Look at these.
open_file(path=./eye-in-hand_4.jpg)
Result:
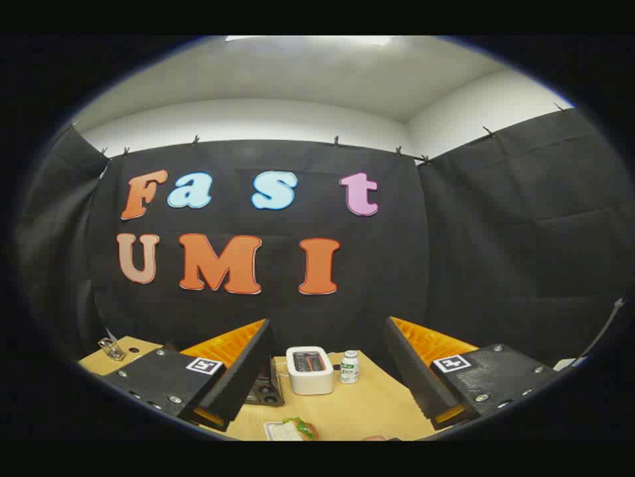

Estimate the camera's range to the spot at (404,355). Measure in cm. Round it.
Close to 10 cm.
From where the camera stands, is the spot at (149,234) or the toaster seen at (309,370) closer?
It's the toaster seen at (309,370).
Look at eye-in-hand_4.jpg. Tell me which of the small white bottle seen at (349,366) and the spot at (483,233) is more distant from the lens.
Looks like the spot at (483,233).
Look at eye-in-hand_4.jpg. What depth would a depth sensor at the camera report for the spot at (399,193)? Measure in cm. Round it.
106 cm or so.
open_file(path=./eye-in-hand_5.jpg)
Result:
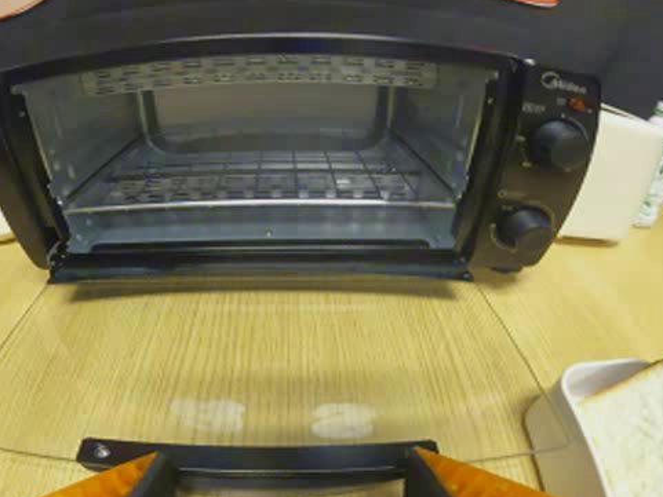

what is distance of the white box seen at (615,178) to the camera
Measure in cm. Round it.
Roughly 34 cm from the viewpoint.
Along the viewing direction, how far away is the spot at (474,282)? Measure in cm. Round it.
33 cm or so.
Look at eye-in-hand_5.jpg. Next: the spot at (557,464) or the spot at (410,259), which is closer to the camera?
That would be the spot at (557,464).
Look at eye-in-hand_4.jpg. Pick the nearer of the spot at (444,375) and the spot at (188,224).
I'd say the spot at (444,375).
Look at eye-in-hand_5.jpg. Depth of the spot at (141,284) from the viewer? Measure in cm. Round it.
The spot at (141,284) sits about 31 cm away.
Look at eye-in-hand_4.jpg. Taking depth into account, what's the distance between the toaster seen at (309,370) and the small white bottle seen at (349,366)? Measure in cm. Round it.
My estimate is 12 cm.
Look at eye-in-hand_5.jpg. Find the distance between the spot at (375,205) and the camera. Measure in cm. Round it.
It's about 32 cm away.
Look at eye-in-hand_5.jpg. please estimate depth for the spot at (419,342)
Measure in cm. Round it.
Approximately 27 cm.
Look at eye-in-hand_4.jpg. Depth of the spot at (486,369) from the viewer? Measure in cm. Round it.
Somewhere near 5 cm.
